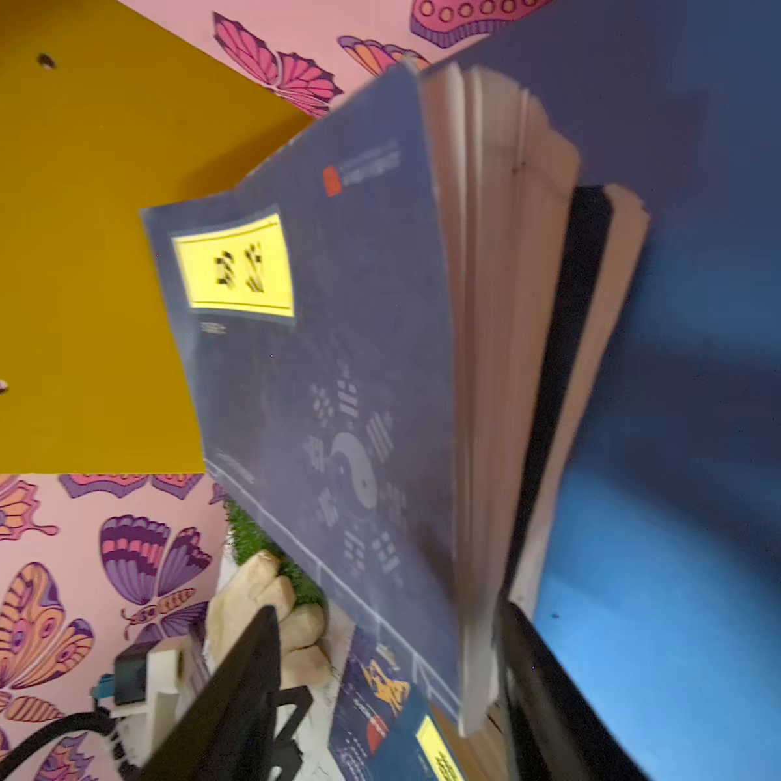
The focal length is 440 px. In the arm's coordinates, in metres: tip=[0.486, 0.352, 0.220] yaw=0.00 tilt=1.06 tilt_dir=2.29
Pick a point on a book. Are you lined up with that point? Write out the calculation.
Book: at (363, 280)
Going straight down, the gripper lands at: (438, 616)
Error right in the image: about 0.006 m, ignoring height (the point only appears left of the landing spot because of the viewpoint)
Error up in the image: about 0.071 m
Image right, in the arm's axes = (cos(yaw), sin(yaw)) = (cos(0.00), sin(0.00)) = (1.000, 0.000)
Image up, in the arm's axes = (-sin(yaw), cos(yaw)) = (0.000, 1.000)
Move = error right * image right + error up * image up = 0.006 * (1.000, 0.000) + 0.071 * (0.000, 1.000) = (0.006, 0.071) m
Target = tip + move = (0.486, 0.352) + (0.006, 0.071) = (0.492, 0.423) m
Length of the move = sqrt(0.006^2 + 0.071^2) = 0.071 m
Lined up (within 0.02 m)? 0.071 >= 0.02, so no
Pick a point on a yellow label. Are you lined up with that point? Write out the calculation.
Yellow label: at (237, 269)
Going straight down, the gripper lands at: (438, 616)
Error right in the image: about -0.062 m
Error up in the image: about 0.099 m
Image right, in the arm's axes = (cos(yaw), sin(yaw)) = (cos(0.00), sin(0.00)) = (1.000, 0.000)
Image up, in the arm's axes = (-sin(yaw), cos(yaw)) = (0.000, 1.000)
Move = error right * image right + error up * image up = -0.062 * (1.000, 0.000) + 0.099 * (0.000, 1.000) = (-0.062, 0.099) m
Target = tip + move = (0.486, 0.352) + (-0.062, 0.099) = (0.424, 0.451) m
Length of the move = sqrt((-0.062)^2 + 0.099^2) = 0.117 m
Lined up (within 0.02 m)? 0.117 >= 0.02, so no
